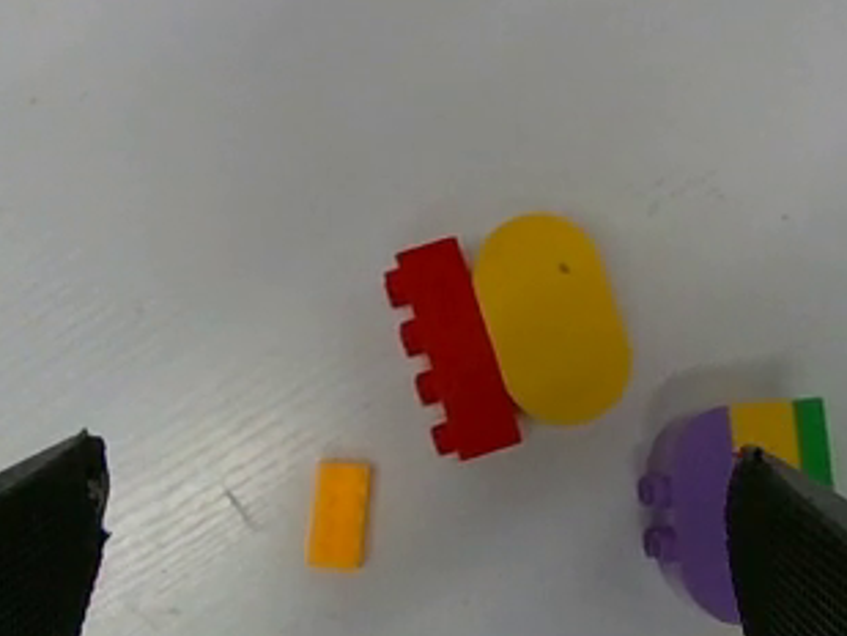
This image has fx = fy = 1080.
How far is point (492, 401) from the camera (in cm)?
31.2
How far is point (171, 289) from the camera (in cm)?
34.1
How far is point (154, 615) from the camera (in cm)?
32.9
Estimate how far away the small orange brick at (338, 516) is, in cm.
32.6
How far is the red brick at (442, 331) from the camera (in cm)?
31.5
